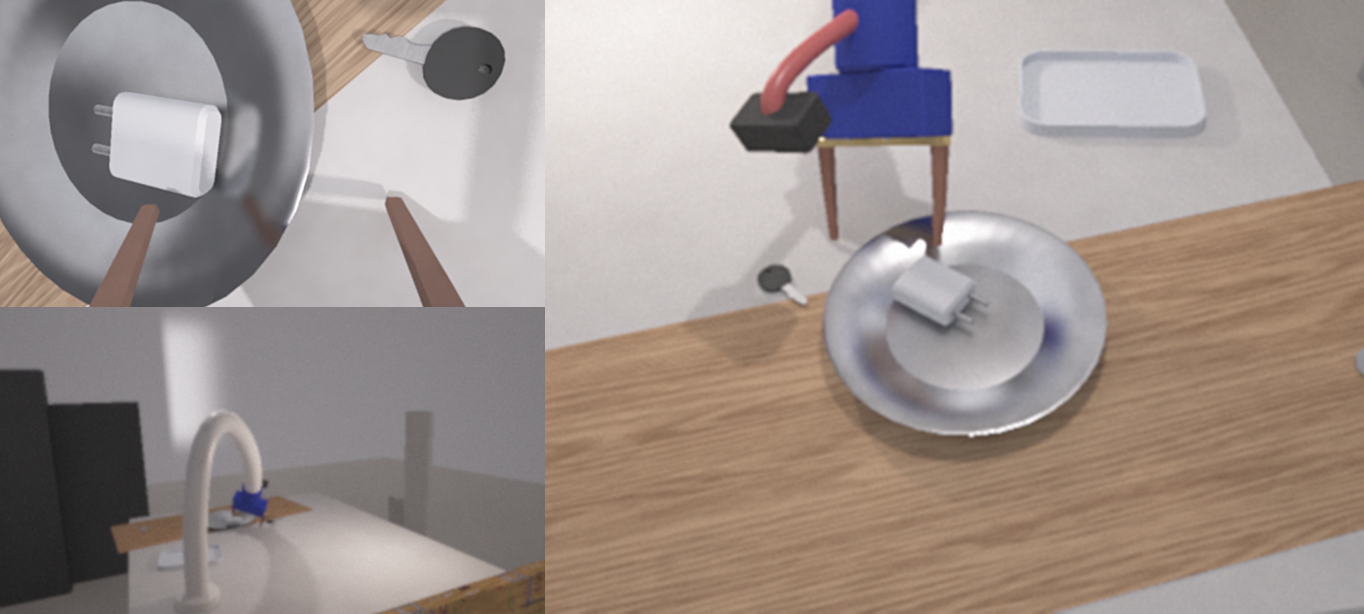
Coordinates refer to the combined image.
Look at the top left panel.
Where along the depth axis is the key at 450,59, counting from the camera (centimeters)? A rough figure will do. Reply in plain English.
It's about 11 cm away.

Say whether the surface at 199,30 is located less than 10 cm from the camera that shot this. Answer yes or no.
No

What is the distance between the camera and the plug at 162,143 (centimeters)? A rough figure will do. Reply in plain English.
Around 13 cm.

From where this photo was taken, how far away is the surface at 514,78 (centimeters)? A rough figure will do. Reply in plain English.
Looks like 11 cm.

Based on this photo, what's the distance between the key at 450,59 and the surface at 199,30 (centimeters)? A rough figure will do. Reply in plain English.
That's roughly 10 cm.

